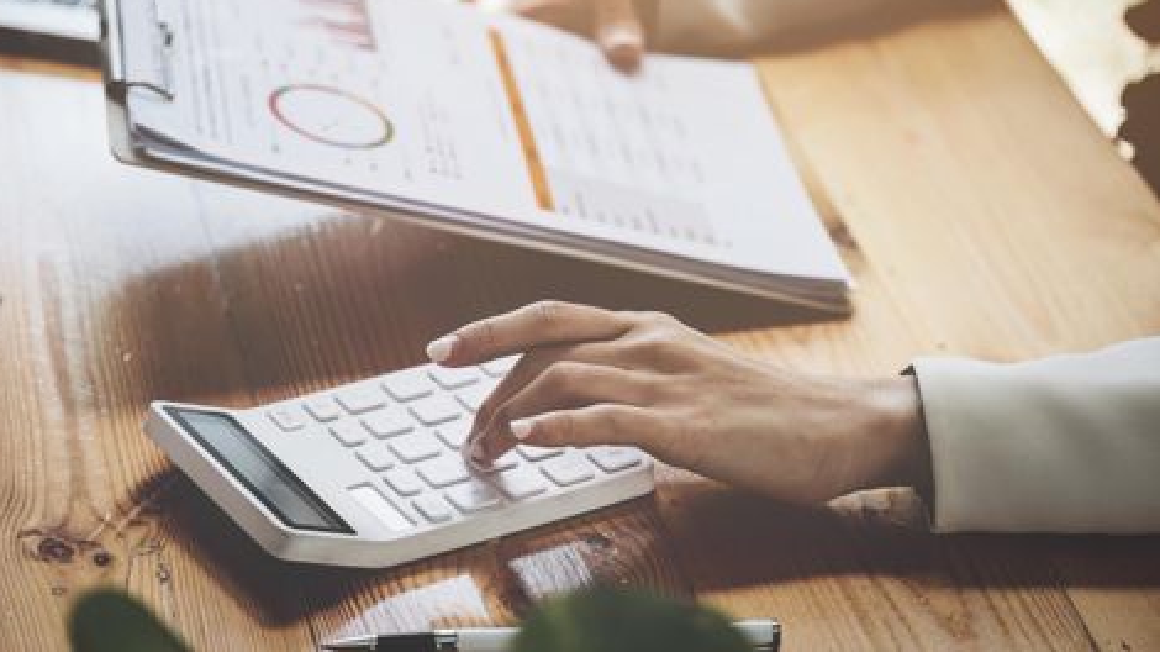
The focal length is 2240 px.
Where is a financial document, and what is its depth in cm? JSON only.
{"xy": [452, 107], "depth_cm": 83.6}
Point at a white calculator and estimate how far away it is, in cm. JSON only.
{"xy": [383, 468], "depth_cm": 71.7}
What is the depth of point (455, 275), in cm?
82.3
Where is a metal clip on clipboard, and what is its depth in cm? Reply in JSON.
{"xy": [139, 33], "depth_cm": 79.8}
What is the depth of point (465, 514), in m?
0.707
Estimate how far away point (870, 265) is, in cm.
84.0
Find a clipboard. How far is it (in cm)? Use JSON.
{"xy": [156, 80], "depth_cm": 77.3}
